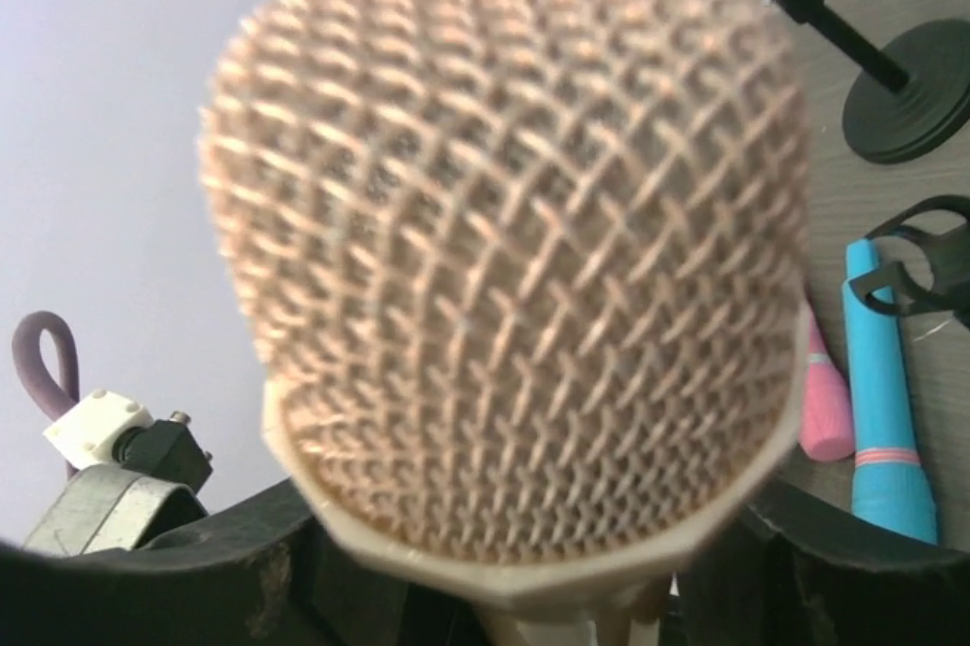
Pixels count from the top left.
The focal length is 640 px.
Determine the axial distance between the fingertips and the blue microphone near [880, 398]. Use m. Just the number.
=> 0.149
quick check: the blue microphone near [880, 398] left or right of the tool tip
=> right
